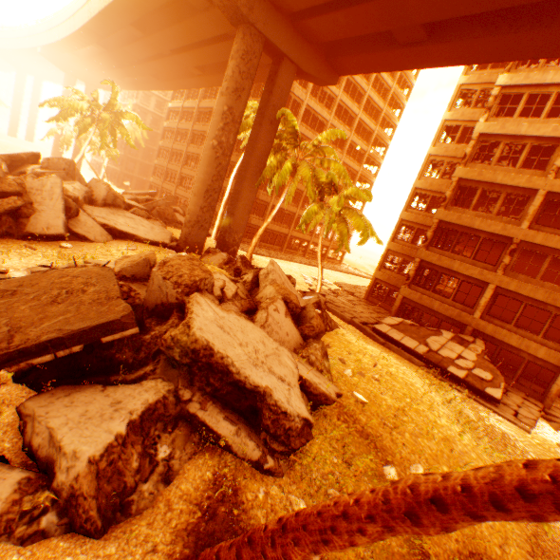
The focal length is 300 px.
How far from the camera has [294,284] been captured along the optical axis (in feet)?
61.6

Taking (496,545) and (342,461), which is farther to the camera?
(496,545)

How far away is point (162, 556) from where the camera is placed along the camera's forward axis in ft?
11.4

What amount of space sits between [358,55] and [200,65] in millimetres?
17433

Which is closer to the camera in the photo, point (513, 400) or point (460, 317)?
point (513, 400)

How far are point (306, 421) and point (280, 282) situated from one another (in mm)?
7515

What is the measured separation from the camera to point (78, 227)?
47.7 ft

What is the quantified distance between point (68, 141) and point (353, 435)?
5015 centimetres

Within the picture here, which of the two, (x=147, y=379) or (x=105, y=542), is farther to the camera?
(x=147, y=379)

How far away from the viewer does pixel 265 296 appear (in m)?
11.1

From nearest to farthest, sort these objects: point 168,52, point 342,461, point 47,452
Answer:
point 47,452
point 342,461
point 168,52

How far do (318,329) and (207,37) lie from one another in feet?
81.1

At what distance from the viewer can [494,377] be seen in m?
16.8

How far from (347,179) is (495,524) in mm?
18421

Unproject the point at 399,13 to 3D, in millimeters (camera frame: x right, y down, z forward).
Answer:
(5609, -12574, 14653)

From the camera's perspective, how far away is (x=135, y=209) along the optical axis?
2047cm

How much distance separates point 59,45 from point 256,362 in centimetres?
5343

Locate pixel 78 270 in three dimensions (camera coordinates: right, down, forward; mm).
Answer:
(-3934, -168, 5790)

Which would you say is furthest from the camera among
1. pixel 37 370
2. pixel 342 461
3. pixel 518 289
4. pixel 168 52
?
pixel 168 52

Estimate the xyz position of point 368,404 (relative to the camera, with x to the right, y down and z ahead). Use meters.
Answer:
(2.44, 3.46, 8.45)

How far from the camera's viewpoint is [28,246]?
11424mm

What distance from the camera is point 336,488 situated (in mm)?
5609

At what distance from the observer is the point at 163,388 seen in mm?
5138
